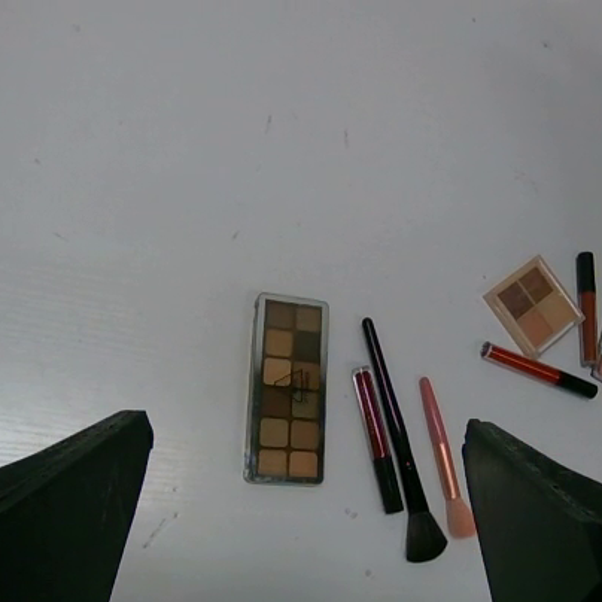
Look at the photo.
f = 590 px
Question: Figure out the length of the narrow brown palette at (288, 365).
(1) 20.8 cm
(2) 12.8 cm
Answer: (2)

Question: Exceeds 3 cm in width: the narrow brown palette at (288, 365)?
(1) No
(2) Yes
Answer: (2)

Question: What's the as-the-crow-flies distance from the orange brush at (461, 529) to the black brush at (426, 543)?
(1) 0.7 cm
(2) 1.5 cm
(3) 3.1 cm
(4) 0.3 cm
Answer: (3)

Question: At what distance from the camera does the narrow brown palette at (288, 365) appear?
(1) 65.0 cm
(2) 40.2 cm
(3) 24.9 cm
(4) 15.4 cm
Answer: (2)

